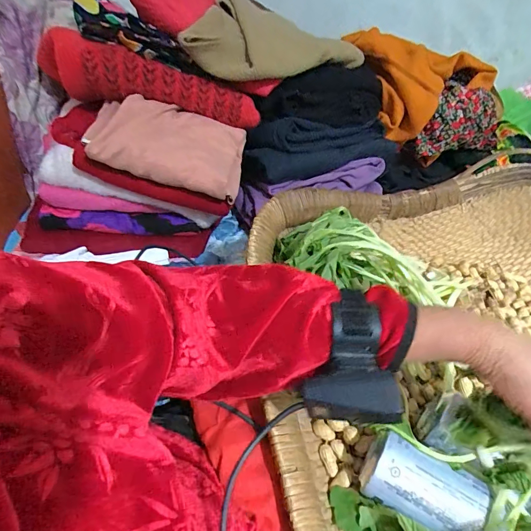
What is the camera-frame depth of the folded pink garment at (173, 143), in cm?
58.7
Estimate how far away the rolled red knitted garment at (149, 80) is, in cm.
60.0
